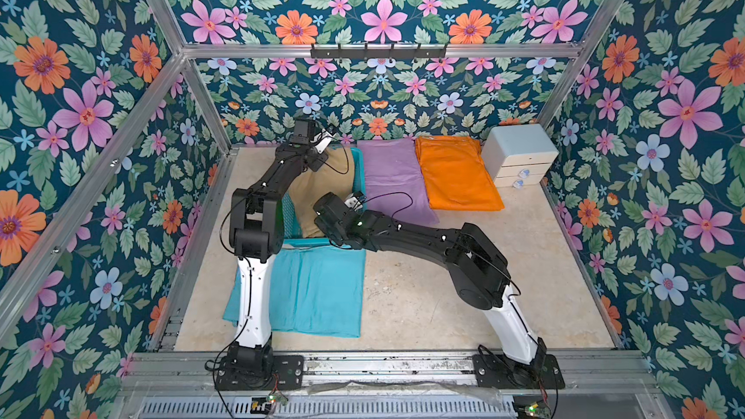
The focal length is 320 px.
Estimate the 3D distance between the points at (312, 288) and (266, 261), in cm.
28.8
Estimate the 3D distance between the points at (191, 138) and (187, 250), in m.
0.366
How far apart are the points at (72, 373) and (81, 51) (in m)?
0.637
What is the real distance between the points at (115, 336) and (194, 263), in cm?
25.4
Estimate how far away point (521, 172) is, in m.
1.042
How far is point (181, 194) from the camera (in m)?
1.008
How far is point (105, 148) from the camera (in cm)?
68.4
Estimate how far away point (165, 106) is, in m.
0.917
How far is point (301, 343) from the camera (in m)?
0.805
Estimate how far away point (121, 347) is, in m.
0.750
